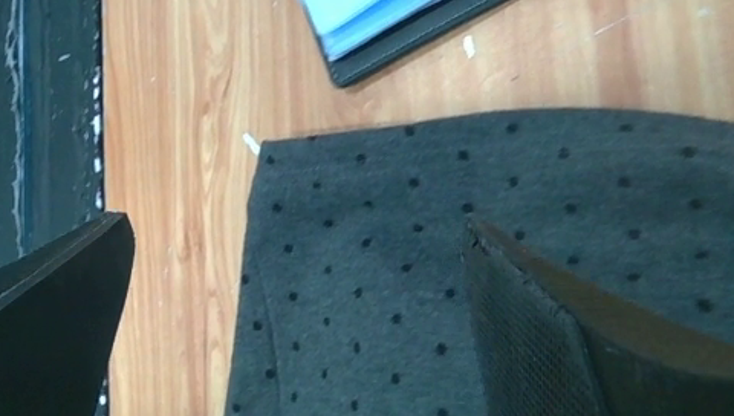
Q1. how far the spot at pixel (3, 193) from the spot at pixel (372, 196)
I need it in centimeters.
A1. Approximately 25.5 centimeters.

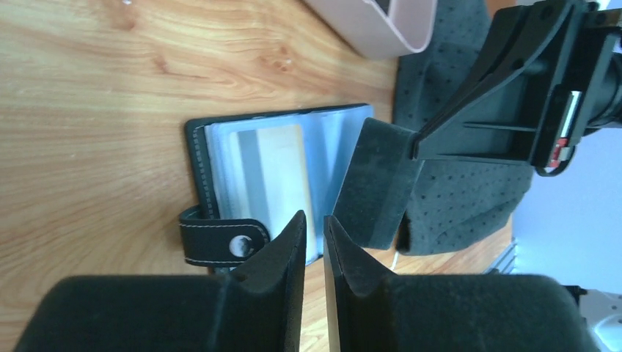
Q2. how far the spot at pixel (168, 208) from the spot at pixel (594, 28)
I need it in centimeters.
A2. Approximately 25.4 centimeters.

